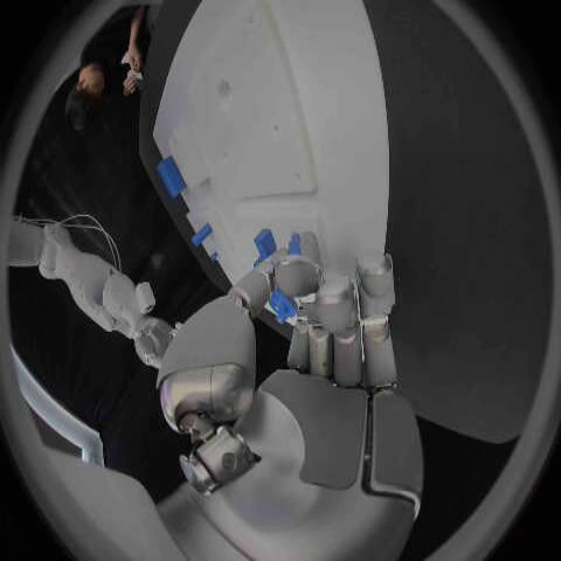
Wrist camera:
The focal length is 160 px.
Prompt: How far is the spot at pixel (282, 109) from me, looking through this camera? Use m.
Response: 0.08 meters

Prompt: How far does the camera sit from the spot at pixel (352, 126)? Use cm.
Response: 7 centimeters

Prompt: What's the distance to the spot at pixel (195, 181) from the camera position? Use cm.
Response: 18 centimeters

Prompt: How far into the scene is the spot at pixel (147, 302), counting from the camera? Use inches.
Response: 10 inches

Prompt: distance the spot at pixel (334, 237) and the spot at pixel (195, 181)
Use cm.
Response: 19 centimeters

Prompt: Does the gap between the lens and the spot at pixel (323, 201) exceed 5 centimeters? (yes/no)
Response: Yes

